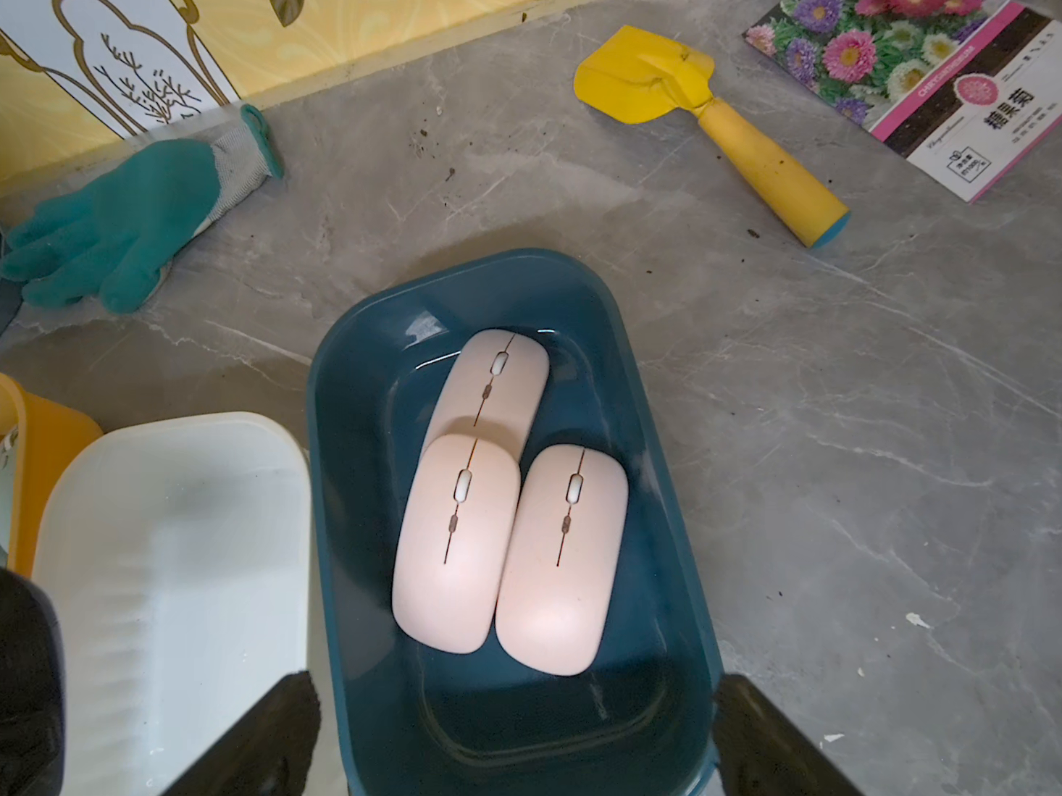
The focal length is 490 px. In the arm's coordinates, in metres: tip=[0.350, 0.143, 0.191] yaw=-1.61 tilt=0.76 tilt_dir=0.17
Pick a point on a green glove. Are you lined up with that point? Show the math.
Green glove: at (124, 219)
Where the gripper would land if lowered straight down: (564, 620)
Gap right in the image ~ -0.322 m
Gap up in the image ~ 0.260 m
Image right, in the arm's axes = (cos(yaw), sin(yaw)) = (cos(-1.61), sin(-1.61)) = (-0.039, -0.999)
Image up, in the arm's axes = (-sin(yaw), cos(yaw)) = (0.999, -0.039)
Move = gap right * image right + gap up * image up = -0.322 * (-0.039, -0.999) + 0.260 * (0.999, -0.039) = (0.272, 0.312) m
New position = tip + move = (0.350, 0.143) + (0.272, 0.312) = (0.622, 0.455) m
Length of the move = sqrt(0.272**2 + 0.312**2) = 0.414 m
Lined up (within 0.02 m)? 0.414 >= 0.02, so no
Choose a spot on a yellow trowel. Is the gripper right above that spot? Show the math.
Yellow trowel: at (761, 157)
Where the gripper would land if lowered straight down: (564, 620)
Gap right in the image ~ 0.122 m
Gap up in the image ~ 0.238 m
Image right, in the arm's axes = (cos(yaw), sin(yaw)) = (cos(-1.61), sin(-1.61)) = (-0.039, -0.999)
Image up, in the arm's axes = (-sin(yaw), cos(yaw)) = (0.999, -0.039)
Move = gap right * image right + gap up * image up = 0.122 * (-0.039, -0.999) + 0.238 * (0.999, -0.039) = (0.233, -0.131) m
New position = tip + move = (0.350, 0.143) + (0.233, -0.131) = (0.583, 0.012) m
Length of the move = sqrt(0.233**2 + (-0.131)**2) = 0.267 m
Lined up (within 0.02 m)? 0.267 >= 0.02, so no
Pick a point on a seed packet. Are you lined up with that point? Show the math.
Seed packet: at (929, 84)
Where the gripper would land if lowered straight down: (564, 620)
Gap right in the image ~ 0.230 m
Gap up in the image ~ 0.291 m
Image right, in the arm's axes = (cos(yaw), sin(yaw)) = (cos(-1.61), sin(-1.61)) = (-0.039, -0.999)
Image up, in the arm's axes = (-sin(yaw), cos(yaw)) = (0.999, -0.039)
Move = gap right * image right + gap up * image up = 0.230 * (-0.039, -0.999) + 0.291 * (0.999, -0.039) = (0.282, -0.241) m
New position = tip + move = (0.350, 0.143) + (0.282, -0.241) = (0.632, -0.098) m
Length of the move = sqrt(0.282**2 + (-0.241)**2) = 0.371 m
Lined up (within 0.02 m)? 0.371 >= 0.02, so no
